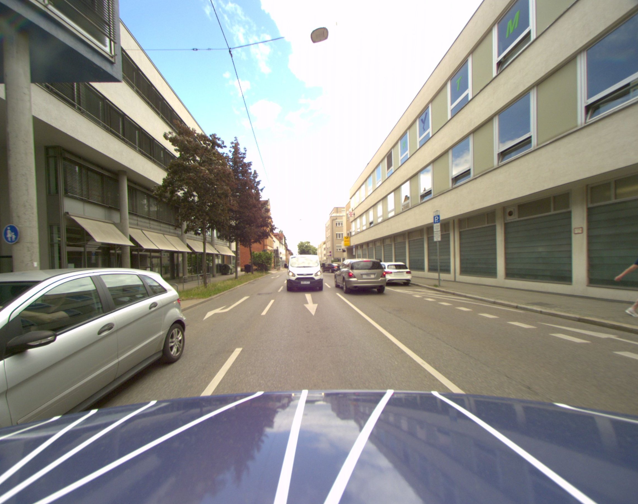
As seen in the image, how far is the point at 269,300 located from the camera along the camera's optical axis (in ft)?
36.1

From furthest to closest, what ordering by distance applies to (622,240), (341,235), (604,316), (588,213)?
(341,235) → (588,213) → (622,240) → (604,316)

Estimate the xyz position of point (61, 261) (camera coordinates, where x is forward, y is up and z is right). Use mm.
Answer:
(10547, -402, -11421)

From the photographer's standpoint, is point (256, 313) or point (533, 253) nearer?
point (256, 313)

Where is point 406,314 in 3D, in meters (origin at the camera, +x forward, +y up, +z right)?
(7.77, -1.93, 2.64)

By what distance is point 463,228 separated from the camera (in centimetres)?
1566

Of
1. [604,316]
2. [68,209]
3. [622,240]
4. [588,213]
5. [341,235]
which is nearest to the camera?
[604,316]

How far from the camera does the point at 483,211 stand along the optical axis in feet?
42.2

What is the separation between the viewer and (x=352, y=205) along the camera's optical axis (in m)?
43.0

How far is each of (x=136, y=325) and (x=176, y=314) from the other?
1.03 metres

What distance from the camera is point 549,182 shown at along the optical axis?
9.39m

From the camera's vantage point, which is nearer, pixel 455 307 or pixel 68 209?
pixel 455 307

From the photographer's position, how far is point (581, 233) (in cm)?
920

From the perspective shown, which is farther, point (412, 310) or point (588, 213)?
point (588, 213)

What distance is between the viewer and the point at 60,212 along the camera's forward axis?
10.6 meters

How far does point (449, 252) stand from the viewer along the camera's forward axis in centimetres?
1711

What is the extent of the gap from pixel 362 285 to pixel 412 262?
42.5 ft

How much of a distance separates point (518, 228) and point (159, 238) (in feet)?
69.5

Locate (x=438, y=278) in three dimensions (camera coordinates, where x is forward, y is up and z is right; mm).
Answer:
(18023, -1884, 8290)

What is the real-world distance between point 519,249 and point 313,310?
9822 mm

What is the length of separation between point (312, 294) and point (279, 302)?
9.59 ft

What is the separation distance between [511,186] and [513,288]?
14.9 feet

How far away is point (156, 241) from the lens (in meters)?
16.8
